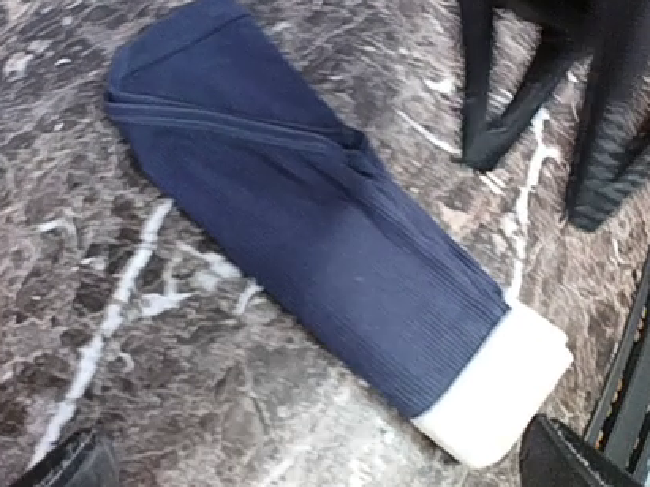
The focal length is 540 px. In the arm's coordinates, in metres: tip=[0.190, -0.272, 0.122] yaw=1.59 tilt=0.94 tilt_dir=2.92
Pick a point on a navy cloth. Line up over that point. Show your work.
Navy cloth: at (228, 130)
Going straight down, the gripper lands at: (230, 448)
Offset right in the image ≈ -0.009 m
Offset up in the image ≈ 0.129 m
Image right, in the arm's axes = (cos(yaw), sin(yaw)) = (cos(1.59), sin(1.59)) = (-0.019, 1.000)
Image up, in the arm's axes = (-sin(yaw), cos(yaw)) = (-1.000, -0.019)
Move = offset right × image right + offset up × image up = -0.009 × (-0.019, 1.000) + 0.129 × (-1.000, -0.019) = (-0.129, -0.011) m
Target = tip + move = (0.190, -0.272) + (-0.129, -0.011) = (0.061, -0.283) m
Length of the move = √((-0.129)² + (-0.011)²) = 0.129 m
Already lined up (within 0.02 m)? 0.129 ≥ 0.02, so no
